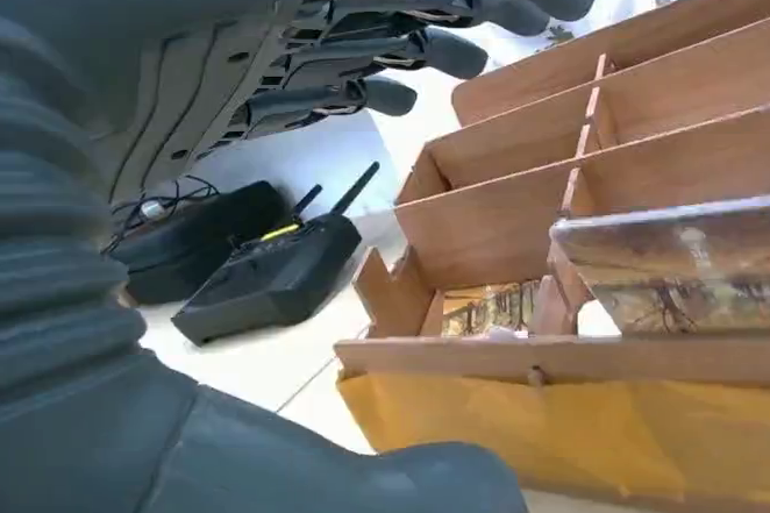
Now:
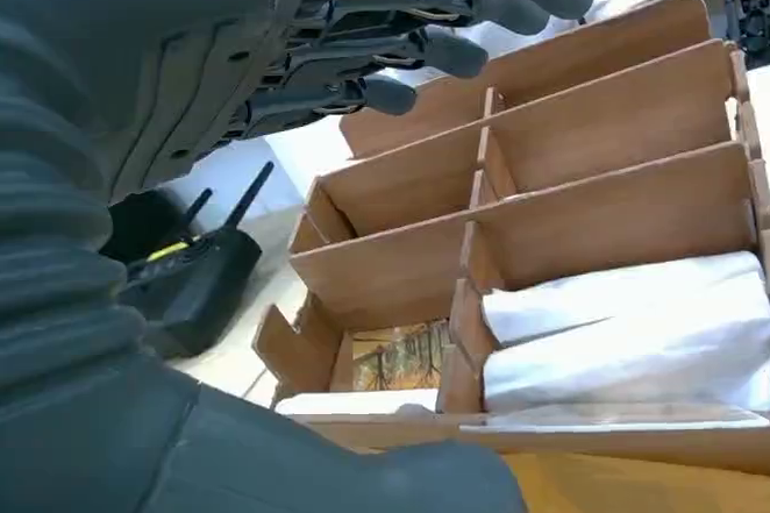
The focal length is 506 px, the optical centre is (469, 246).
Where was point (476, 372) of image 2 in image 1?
[570, 314]
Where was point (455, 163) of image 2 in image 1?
[561, 125]
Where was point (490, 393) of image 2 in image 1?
[582, 332]
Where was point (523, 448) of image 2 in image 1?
[619, 374]
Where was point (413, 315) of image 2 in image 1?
[507, 273]
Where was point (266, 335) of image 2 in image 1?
[366, 276]
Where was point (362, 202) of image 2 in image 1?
[465, 166]
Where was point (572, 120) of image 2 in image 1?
[688, 79]
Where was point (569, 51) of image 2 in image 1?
[687, 14]
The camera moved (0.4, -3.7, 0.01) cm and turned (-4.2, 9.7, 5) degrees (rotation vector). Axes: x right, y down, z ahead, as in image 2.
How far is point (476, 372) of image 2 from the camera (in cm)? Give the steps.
Same point in image 1: (570, 314)
Lens distortion: small
Without the rotation = (570, 314) rotated by (4.2, -9.7, -5) degrees = (486, 270)
Parallax in y = 270 − 372 = -102 px
Pixels from centre = 270 − 246 = 24 px
Depth = (focal length × move down − pixels from centre × move ahead) / parallax = (506 × (-3.7) − 24 × 0.01) / (-102) = (-1872.2 − 0.24) / (-102) = -1872.44 / (-102) = 18.4 cm
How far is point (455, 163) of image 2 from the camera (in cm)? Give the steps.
Same point in image 1: (561, 125)
Lens distortion: small
Without the rotation = (561, 125) rotated by (4.2, -9.7, -5) degrees = (463, 83)
Parallax in y = 83 − 163 = -80 px
Pixels from centre = 83 − 246 = -163 px
Depth = (focal length × move down − pixels from centre × move ahead) / parallax = (506 × (-3.7) − (-163) × 0.01) / (-80) = (-1872.2 − (-1.63)) / (-80) = -1870.57 / (-80) = 23.4 cm
